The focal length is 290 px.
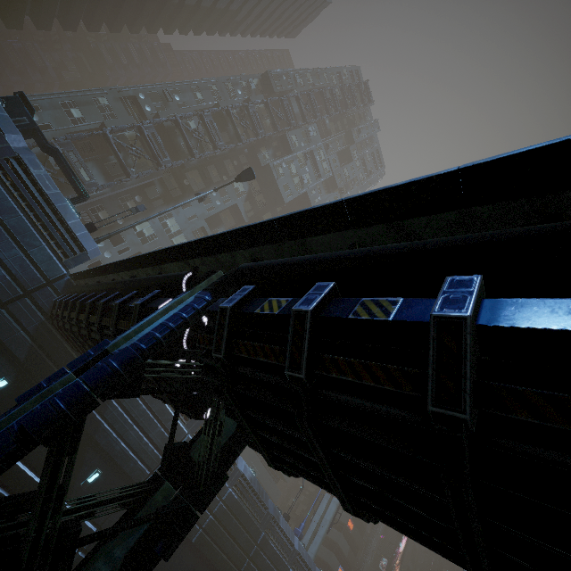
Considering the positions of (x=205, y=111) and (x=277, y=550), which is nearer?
(x=277, y=550)

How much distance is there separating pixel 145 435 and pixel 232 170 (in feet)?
110

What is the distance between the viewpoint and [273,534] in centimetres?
2456

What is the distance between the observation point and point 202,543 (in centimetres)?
1911

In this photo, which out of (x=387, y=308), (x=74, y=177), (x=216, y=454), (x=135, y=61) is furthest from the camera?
(x=135, y=61)

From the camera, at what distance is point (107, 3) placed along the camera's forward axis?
3450cm

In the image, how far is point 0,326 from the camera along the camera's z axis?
1251 cm

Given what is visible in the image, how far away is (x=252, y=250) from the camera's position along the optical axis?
5078 mm

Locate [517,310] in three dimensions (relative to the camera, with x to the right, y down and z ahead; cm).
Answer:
(156, 16, 192)

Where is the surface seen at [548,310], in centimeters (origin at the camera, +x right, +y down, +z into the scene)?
(167, 16, 182)

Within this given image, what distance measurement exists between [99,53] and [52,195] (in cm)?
6077

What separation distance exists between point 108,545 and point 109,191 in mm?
29620

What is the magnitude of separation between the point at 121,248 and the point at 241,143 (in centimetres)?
2021

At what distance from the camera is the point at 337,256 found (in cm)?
341

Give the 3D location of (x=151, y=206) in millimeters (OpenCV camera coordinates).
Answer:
(-14734, -8664, 31328)

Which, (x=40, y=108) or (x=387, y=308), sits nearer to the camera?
(x=387, y=308)

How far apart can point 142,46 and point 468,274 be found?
3207 inches

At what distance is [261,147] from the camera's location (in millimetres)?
41625

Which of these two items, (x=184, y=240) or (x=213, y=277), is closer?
(x=213, y=277)

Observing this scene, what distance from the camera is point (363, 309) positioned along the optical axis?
8.71 feet

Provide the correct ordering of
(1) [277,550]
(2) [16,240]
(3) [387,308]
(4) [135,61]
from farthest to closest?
(4) [135,61], (1) [277,550], (2) [16,240], (3) [387,308]

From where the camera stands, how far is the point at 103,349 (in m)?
4.42

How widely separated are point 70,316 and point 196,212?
88.7ft
